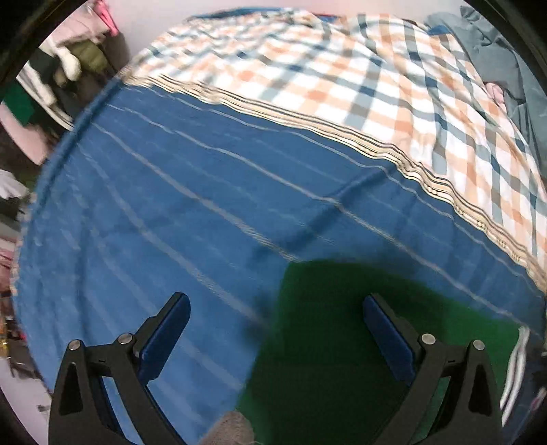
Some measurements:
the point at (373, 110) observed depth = 25.7cm
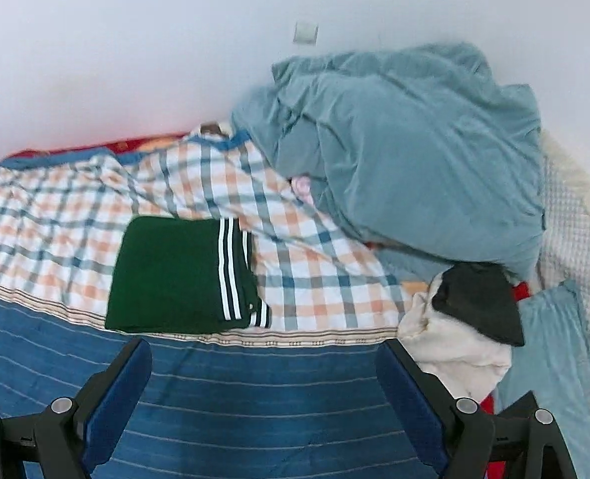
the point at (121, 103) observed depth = 102.5cm
